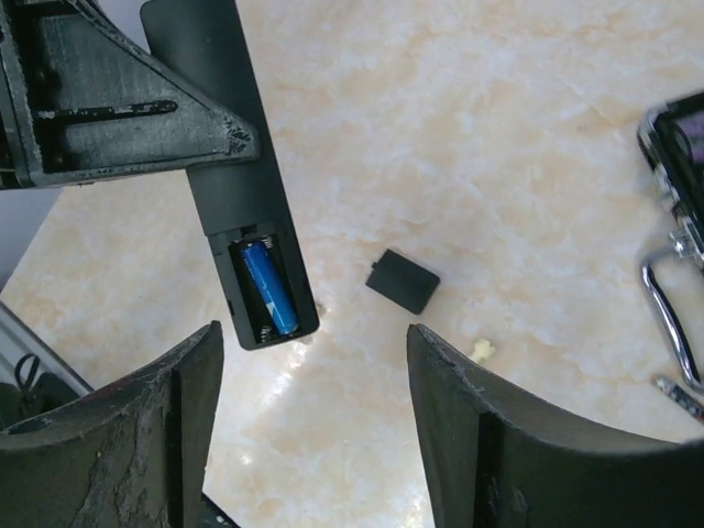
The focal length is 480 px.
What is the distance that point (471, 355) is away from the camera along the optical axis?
0.37 metres

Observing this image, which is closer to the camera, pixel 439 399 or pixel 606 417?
pixel 439 399

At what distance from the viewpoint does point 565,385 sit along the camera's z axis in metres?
0.36

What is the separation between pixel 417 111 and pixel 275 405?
0.31 m

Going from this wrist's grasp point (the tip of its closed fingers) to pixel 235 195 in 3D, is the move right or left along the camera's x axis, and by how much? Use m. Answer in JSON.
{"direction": "left", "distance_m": 0.036}

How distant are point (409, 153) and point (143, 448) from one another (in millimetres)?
407

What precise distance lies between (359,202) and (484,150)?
4.80 inches

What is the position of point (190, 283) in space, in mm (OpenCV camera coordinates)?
(-171, 20, 495)

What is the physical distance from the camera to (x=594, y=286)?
1.209 feet

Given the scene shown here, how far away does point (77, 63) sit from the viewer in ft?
0.55

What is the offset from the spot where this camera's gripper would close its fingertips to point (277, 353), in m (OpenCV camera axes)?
(-0.057, 0.062, 0.291)

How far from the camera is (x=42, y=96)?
164 mm

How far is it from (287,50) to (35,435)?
0.55 meters

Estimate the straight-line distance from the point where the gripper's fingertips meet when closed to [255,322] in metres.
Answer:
0.07

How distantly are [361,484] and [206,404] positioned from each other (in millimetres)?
298

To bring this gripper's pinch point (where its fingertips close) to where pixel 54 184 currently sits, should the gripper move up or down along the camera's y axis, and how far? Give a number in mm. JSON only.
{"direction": "up", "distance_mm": 50}

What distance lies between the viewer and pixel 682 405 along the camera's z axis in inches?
12.79

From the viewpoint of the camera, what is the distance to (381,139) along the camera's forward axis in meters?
0.47

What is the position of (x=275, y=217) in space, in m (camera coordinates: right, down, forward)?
(-0.033, -0.020, 0.202)

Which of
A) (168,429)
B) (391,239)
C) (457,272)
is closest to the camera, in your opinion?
(168,429)

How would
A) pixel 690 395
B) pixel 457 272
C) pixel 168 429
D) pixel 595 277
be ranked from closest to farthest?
pixel 168 429 < pixel 690 395 < pixel 595 277 < pixel 457 272

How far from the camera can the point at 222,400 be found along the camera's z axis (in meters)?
0.44

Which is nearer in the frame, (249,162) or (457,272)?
(249,162)

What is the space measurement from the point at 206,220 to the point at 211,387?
88mm

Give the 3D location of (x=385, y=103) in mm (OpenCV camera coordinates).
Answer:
(33, -160, 478)

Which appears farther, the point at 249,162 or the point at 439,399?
the point at 249,162

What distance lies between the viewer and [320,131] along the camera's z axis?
0.49 metres
